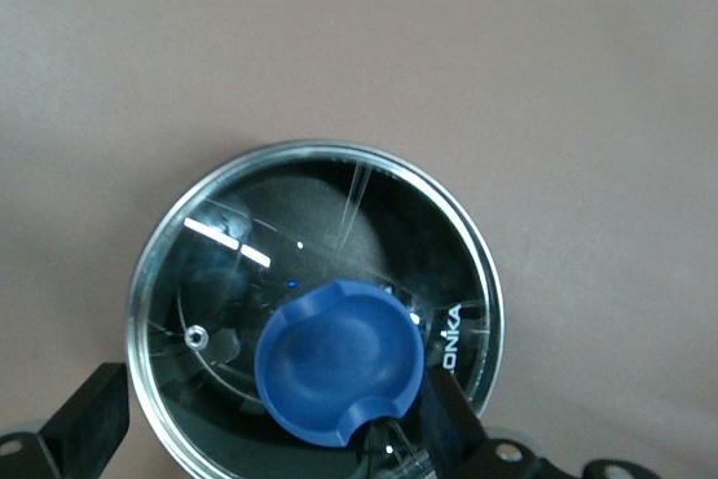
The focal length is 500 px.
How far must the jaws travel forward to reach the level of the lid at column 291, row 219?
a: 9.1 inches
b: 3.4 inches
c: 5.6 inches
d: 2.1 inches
c: 5.6 inches
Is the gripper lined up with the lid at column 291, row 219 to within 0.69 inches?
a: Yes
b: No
b: No
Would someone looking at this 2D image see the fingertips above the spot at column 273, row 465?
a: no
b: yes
b: yes
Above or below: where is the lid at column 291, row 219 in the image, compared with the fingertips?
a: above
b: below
a: above
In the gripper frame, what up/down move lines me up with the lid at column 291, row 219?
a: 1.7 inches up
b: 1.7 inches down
a: 1.7 inches up
